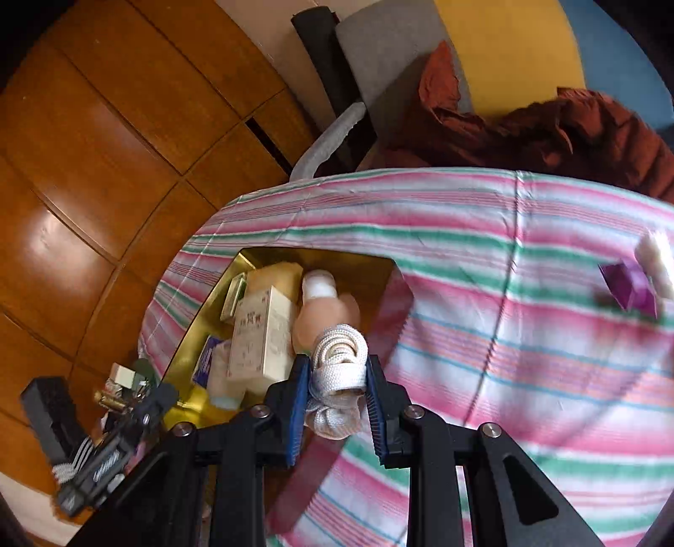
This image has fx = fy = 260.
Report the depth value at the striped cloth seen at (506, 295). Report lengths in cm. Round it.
19 centimeters
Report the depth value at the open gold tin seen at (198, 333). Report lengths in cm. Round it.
35 centimeters
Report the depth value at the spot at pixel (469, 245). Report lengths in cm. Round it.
23 centimeters
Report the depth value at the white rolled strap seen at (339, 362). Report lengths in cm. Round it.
10 centimeters
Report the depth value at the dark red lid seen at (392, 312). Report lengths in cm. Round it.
20 centimeters
